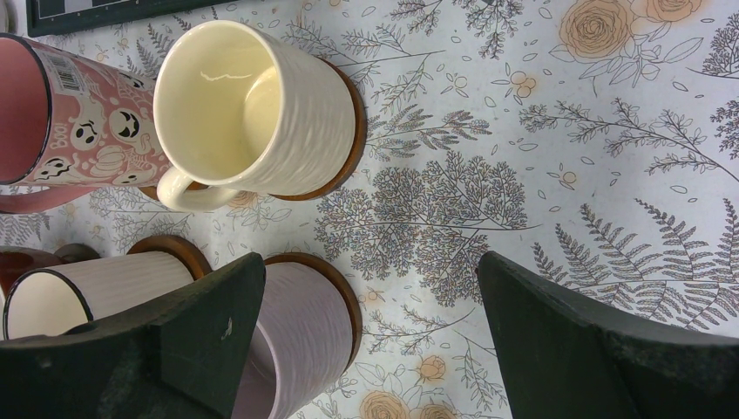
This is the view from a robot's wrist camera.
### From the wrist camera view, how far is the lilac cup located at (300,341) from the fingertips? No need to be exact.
10cm

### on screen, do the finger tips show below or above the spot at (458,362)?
above

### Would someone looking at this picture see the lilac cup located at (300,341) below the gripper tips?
yes

